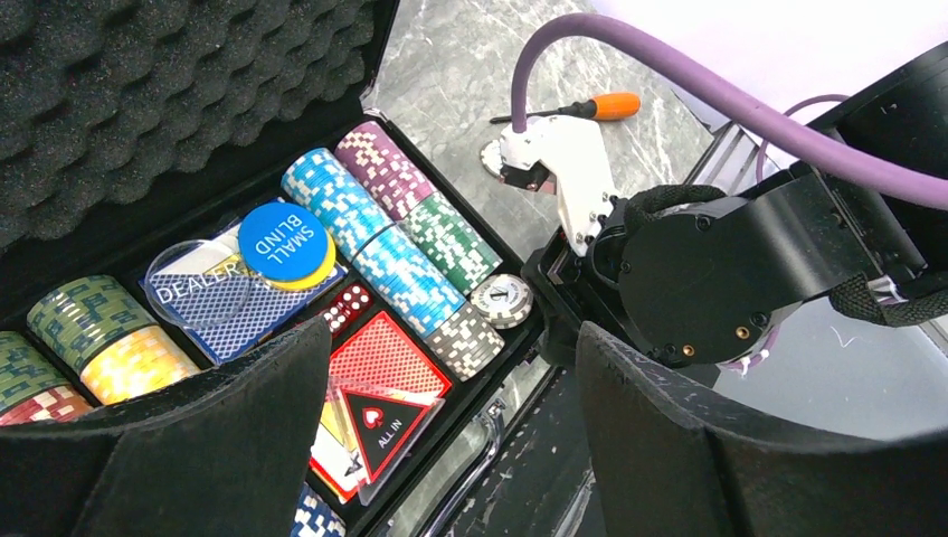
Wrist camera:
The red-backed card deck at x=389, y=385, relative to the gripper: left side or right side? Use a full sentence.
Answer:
To bring the tool in line with the red-backed card deck at x=389, y=385, nudge it left.
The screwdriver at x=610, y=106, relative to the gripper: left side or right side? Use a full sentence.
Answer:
To bring the tool in line with the screwdriver at x=610, y=106, nudge it right.
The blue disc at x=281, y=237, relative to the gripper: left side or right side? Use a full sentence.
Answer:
To bring the tool in line with the blue disc at x=281, y=237, nudge it left.
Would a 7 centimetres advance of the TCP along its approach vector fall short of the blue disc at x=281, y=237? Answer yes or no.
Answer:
Yes
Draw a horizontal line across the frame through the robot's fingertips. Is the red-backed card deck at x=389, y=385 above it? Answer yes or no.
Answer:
No.
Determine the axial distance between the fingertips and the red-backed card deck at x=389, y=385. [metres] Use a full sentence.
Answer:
In the gripper's forward direction, the gap from the tips to the red-backed card deck at x=389, y=385 measures 0.049 metres.
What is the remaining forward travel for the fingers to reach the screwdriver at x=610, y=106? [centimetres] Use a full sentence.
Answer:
Along the tool axis, the screwdriver at x=610, y=106 sits beyond the tool tip by 37.3 centimetres.
